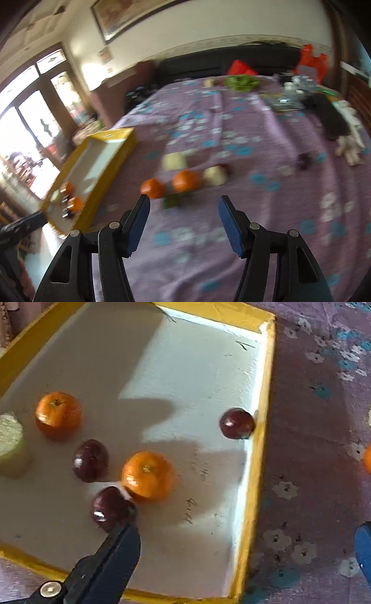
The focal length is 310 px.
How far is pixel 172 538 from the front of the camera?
0.673 feet

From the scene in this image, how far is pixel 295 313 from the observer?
383 millimetres

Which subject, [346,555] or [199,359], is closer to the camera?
[346,555]

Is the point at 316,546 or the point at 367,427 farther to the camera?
the point at 367,427

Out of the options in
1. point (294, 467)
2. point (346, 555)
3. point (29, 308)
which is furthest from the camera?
point (29, 308)

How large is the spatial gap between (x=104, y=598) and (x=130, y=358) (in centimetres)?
25.8

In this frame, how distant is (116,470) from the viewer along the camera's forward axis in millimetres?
228

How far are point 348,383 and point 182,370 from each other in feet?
0.656

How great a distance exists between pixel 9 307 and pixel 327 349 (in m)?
1.511

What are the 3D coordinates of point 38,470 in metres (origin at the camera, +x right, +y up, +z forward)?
(-0.115, -0.014, 0.219)

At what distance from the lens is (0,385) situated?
23.4cm

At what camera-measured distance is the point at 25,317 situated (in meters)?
1.267

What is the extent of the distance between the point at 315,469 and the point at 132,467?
0.509 feet

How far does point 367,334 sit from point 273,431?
284 millimetres

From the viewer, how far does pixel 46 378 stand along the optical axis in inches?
10.58

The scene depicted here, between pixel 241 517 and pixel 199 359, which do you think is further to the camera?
pixel 199 359

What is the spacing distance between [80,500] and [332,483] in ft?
0.670

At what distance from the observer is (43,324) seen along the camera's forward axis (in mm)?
267

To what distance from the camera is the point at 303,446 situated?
264 mm

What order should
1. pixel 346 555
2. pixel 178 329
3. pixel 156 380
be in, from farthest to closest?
1. pixel 178 329
2. pixel 156 380
3. pixel 346 555

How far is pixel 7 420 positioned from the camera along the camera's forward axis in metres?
0.203

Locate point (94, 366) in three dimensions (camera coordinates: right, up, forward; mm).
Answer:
(-93, 83, 287)

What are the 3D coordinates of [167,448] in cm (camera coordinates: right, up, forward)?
(-1.4, 0.4, 24.6)
